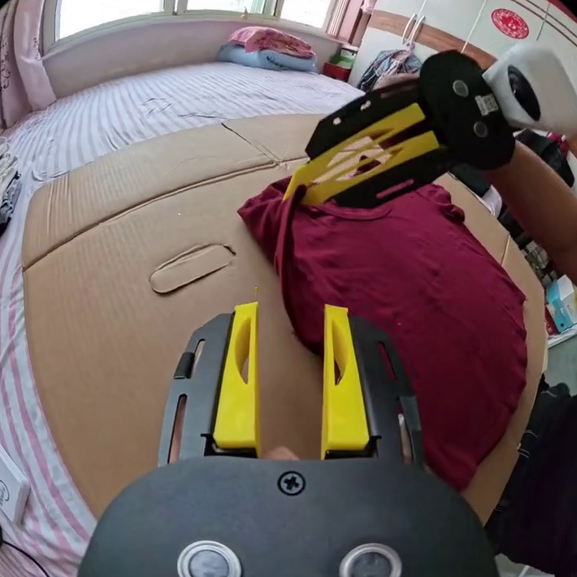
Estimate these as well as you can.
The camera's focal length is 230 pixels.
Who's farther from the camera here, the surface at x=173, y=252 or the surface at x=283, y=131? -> the surface at x=283, y=131
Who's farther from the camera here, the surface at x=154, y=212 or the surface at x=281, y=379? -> the surface at x=154, y=212
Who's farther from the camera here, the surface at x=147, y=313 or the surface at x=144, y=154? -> the surface at x=144, y=154
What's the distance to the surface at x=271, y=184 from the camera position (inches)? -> ~18.1 inches
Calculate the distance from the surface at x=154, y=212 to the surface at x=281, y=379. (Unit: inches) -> ~14.7 inches
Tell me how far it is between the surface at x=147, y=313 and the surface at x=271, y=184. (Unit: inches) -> ~13.7 inches
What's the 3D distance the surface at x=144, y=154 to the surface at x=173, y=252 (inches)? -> ~15.1 inches
